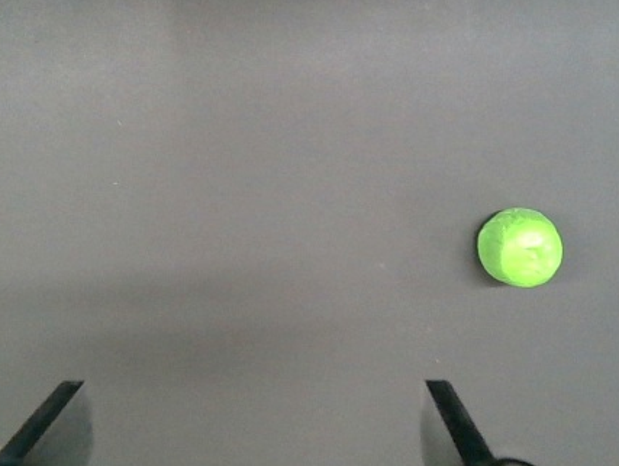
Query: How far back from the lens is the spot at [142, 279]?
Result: 59.8 centimetres
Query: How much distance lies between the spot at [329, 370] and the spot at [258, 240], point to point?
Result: 16.3 centimetres
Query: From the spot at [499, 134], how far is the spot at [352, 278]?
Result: 20.8 centimetres
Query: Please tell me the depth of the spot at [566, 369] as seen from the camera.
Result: 62.0 centimetres
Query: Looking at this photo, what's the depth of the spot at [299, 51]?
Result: 55.0 centimetres
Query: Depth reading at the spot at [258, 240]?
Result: 59.0 centimetres
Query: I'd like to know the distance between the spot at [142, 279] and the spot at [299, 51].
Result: 29.0 centimetres
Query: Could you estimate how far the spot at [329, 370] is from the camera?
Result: 62.0 centimetres
